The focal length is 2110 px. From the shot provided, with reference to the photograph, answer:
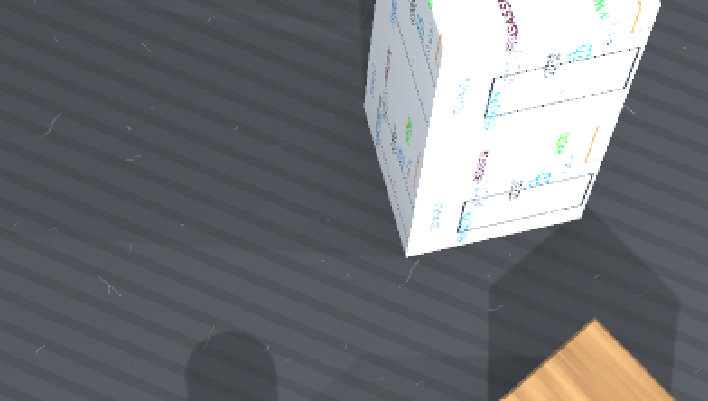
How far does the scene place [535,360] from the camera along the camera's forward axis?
88.8 centimetres

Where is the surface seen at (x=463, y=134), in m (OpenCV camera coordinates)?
(0.041, -0.025, 0.793)

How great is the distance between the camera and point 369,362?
0.88m

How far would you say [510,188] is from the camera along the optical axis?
858 millimetres

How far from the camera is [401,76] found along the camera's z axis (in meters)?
0.81

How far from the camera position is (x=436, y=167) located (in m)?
0.82

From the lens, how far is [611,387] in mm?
830

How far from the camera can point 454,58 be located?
0.73 m

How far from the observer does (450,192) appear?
0.84 m

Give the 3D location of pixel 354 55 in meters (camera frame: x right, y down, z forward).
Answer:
(0.000, -0.065, 0.939)

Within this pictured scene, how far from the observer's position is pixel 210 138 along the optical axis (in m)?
0.92

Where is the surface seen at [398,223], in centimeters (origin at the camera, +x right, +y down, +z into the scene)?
(1.9, 1.0, 90.3)
